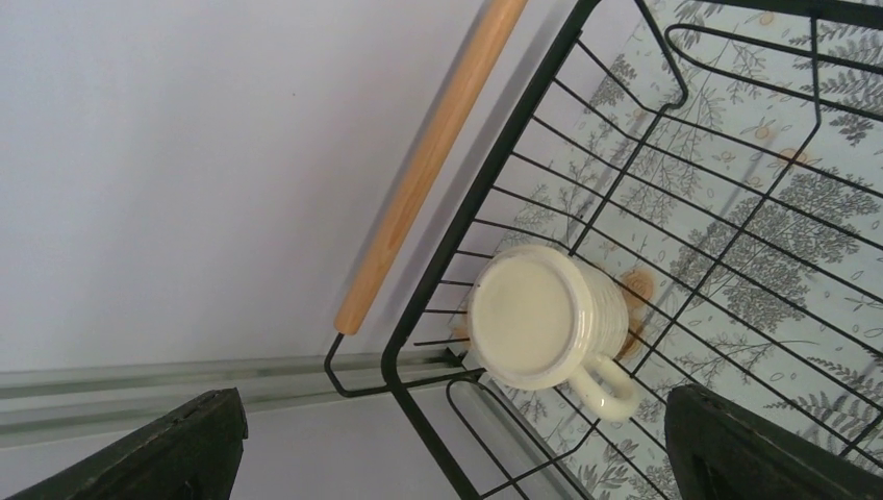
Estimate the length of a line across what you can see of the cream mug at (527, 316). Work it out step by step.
True span ≈ 11.7 cm
Endpoints: (471, 296), (620, 349)
Apparent span = √((620 − 471)² + (349 − 296)²) = 158 px
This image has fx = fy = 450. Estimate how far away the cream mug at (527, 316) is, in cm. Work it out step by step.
Depth = focal length × true span / apparent span = 450 × 11.7 / 158 = 33.3 cm
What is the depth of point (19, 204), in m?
0.216
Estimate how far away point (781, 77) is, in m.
0.323
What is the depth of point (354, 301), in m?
0.304
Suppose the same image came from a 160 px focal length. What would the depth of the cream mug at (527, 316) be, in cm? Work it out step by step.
Depth = focal length × true span / apparent span = 160 × 11.7 / 158 = 11.8 cm
